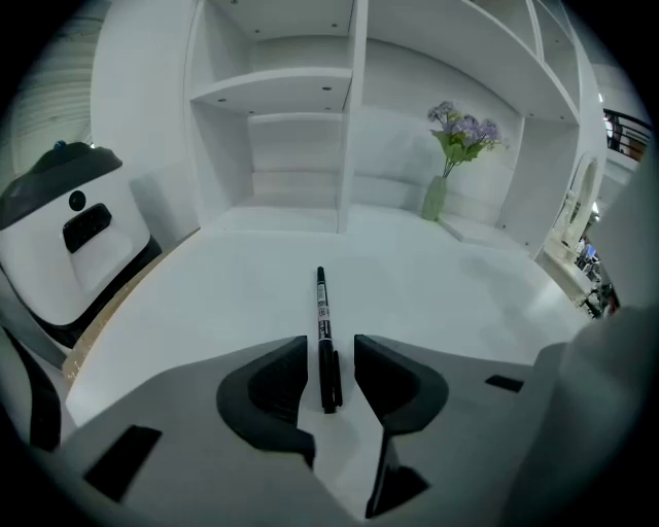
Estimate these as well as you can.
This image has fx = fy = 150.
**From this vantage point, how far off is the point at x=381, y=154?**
398 millimeters

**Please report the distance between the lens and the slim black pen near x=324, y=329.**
128 millimeters

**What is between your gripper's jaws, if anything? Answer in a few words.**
A black pen or marker

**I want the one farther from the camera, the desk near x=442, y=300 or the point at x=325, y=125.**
The point at x=325, y=125

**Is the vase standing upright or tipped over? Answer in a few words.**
Standing upright

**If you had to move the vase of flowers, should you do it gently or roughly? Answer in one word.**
Gently

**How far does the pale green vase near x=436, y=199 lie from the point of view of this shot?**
369 millimeters

